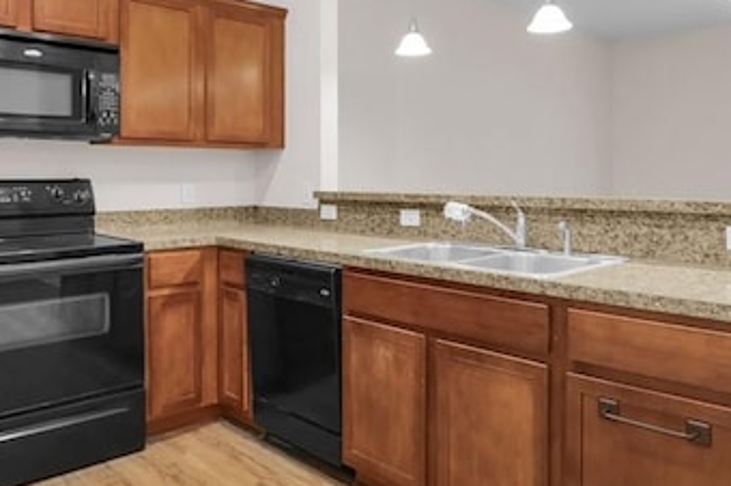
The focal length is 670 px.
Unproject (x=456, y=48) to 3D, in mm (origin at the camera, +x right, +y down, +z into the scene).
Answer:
(748, -1590, 5274)

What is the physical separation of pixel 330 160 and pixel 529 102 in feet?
10.6

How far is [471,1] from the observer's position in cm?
540

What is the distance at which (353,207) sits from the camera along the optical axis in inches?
133

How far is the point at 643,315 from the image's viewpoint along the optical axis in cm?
172

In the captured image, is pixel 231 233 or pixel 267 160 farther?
pixel 267 160

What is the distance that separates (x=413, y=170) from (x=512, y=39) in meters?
1.84

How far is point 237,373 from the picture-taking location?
312cm

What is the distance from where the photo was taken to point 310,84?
3.58 meters

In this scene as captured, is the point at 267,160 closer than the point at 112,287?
No

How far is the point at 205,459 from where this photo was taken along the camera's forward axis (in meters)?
2.89

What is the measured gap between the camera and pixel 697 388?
1.65m

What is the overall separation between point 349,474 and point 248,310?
2.66 feet

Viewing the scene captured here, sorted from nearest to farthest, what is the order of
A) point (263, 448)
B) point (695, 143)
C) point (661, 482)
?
1. point (661, 482)
2. point (263, 448)
3. point (695, 143)

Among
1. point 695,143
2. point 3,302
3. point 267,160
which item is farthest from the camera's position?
point 695,143

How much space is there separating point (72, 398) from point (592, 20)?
5720 millimetres

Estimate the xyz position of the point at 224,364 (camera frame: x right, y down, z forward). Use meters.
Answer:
(-0.65, 0.56, 3.19)

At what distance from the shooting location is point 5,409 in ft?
8.38

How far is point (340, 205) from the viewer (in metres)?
3.45

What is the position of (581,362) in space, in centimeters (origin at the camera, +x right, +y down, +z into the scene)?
(60, 32, 187)

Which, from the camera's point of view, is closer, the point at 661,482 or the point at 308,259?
the point at 661,482

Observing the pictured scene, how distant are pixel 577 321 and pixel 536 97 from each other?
15.8 feet

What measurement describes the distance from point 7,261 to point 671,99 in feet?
21.9
